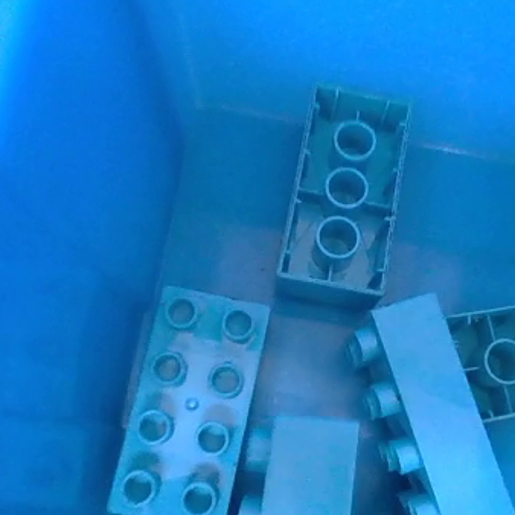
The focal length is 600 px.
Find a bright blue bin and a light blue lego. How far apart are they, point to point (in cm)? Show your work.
Bright blue bin: at (6, 136), depth ≈ 8.7 cm
Light blue lego: at (439, 448), depth ≈ 15.5 cm
Gap across the image ≈ 9.8 cm
Depth gap = 15.5 − 8.7 = 6.8 cm
Distance = √(gap across the image² + depth gap²) = √(9.8² + 6.8²) = 11.9 cm
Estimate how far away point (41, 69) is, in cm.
9.5
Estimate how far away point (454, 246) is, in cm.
20.0
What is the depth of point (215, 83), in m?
0.185
